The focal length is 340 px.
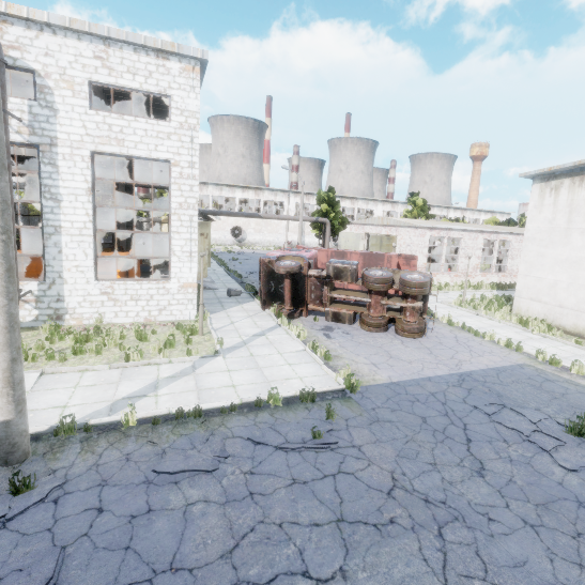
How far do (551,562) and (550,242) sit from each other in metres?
16.9

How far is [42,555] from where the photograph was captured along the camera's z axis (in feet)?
16.6

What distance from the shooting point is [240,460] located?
701cm

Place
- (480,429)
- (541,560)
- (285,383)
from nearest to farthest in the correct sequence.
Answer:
(541,560), (480,429), (285,383)

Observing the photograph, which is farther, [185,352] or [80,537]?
[185,352]

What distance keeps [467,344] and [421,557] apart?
11.0 m

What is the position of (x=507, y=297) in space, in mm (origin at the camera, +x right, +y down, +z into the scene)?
(15285, 333, 23614)

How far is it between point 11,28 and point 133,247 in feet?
67.5

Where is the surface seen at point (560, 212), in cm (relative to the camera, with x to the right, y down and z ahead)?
(1372, -412, 1662)

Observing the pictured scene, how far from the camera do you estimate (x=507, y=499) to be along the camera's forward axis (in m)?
6.22

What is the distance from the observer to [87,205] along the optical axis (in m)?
13.7

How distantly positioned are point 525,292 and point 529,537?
16.6m

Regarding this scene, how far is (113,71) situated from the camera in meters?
13.0

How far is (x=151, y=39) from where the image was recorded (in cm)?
1293

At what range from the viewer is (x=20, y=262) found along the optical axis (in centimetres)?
1582

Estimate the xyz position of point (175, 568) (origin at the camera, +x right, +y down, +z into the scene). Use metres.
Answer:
(-1.56, 3.71, 4.91)

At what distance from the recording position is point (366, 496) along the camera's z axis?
20.3ft

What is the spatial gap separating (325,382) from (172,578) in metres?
6.31

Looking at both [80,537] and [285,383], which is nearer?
[80,537]

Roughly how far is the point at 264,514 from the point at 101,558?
2.30 m

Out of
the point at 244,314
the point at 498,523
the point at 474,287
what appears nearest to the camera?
the point at 498,523

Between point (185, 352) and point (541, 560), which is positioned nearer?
point (541, 560)

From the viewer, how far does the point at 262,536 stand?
17.7 feet
